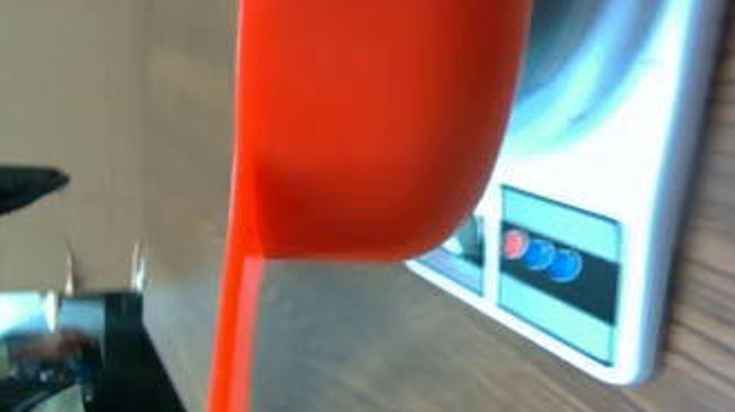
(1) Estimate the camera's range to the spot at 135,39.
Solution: roughly 97.9 cm
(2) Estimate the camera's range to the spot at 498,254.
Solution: roughly 32.3 cm
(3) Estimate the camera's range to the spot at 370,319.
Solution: roughly 46.3 cm
